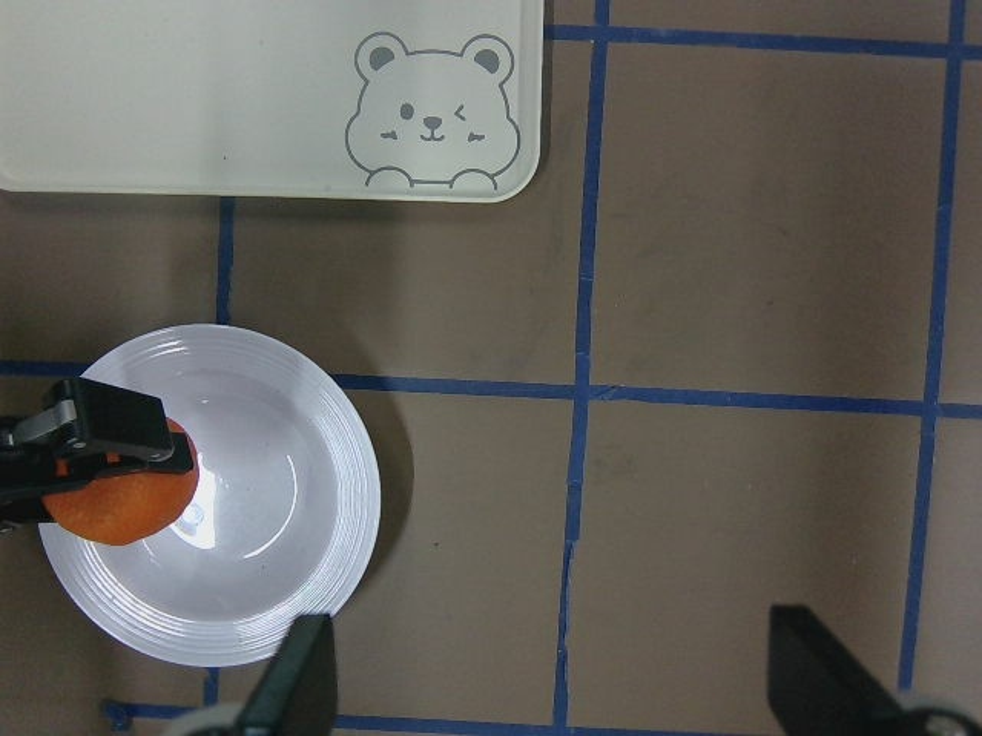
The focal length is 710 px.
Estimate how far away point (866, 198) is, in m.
0.477
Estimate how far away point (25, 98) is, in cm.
47.4
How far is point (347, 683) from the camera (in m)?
0.501
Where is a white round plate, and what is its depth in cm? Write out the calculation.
Position in the image: (270, 545)
Edge pixels: (171, 662), (264, 336)
Span in pixels = sqrt((264 - 171)**2 + (662 - 336)**2) = 339 px
Real span ~ 22.6 cm
Distance from the camera = focal length * real span / span in pixels = 710 * 22.6 / 339 = 47.3 cm
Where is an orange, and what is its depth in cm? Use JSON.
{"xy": [120, 509], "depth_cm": 36.1}
